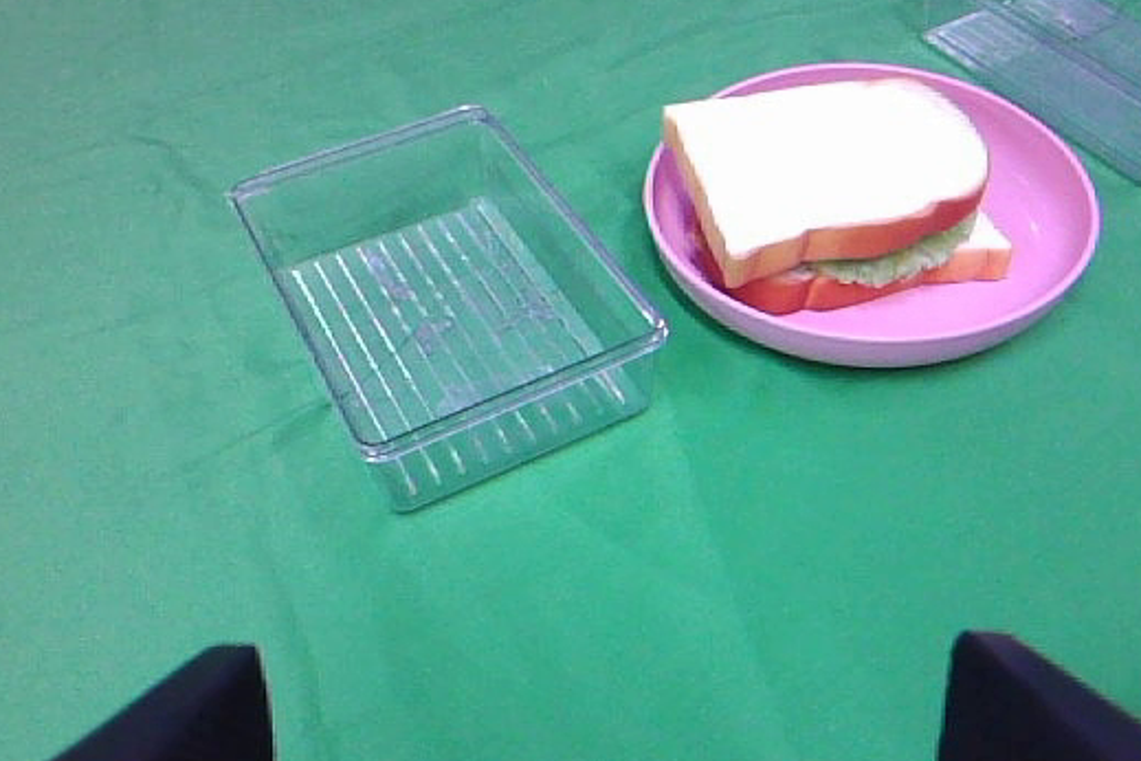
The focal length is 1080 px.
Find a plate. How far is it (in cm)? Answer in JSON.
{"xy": [1038, 201], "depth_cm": 53.8}
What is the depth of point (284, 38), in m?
0.685
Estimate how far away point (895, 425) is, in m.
0.464
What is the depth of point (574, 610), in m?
0.411
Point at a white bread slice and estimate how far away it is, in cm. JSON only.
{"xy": [823, 170], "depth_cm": 49.1}
